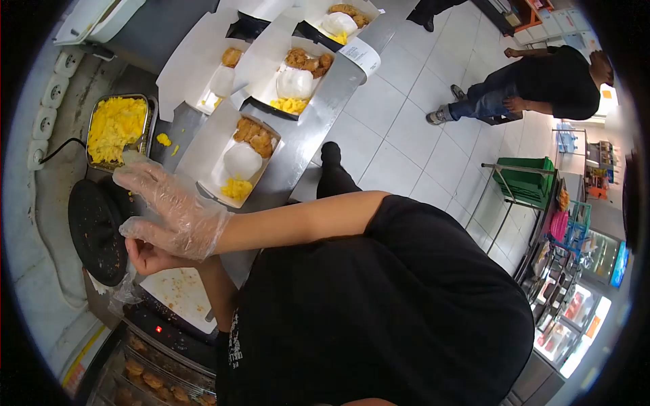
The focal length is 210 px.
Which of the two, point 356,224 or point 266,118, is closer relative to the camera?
point 356,224

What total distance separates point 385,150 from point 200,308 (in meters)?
1.362

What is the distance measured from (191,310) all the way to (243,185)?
453 millimetres

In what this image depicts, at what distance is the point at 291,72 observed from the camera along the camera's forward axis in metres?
0.386

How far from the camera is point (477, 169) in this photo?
1.541m

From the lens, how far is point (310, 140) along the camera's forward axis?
47.5cm

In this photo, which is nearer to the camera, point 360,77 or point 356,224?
point 356,224

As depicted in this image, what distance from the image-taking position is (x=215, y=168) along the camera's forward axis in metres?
0.442

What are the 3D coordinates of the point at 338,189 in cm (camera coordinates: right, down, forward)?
(5.7, -4.7, 75.5)

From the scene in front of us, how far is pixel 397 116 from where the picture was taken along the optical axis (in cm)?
131.4

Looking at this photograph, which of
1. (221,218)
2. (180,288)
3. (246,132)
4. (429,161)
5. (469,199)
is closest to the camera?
(221,218)

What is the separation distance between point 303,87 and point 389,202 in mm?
313

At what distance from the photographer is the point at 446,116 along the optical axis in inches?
50.54

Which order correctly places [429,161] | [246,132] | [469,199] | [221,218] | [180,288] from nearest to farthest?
[221,218], [246,132], [180,288], [429,161], [469,199]

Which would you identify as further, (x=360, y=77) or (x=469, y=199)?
(x=469, y=199)

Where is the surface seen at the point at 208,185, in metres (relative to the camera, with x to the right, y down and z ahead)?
(-0.265, -0.040, 0.431)

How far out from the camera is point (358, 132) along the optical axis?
1.278 meters

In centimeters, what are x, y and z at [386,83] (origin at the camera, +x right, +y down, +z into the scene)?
(44.9, -84.5, 125.2)

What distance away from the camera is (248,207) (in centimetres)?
48.7

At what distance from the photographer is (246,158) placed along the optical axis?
0.428 m

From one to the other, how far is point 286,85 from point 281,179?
0.219 metres

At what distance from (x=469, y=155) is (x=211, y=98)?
6.374 feet

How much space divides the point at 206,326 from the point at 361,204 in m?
0.637
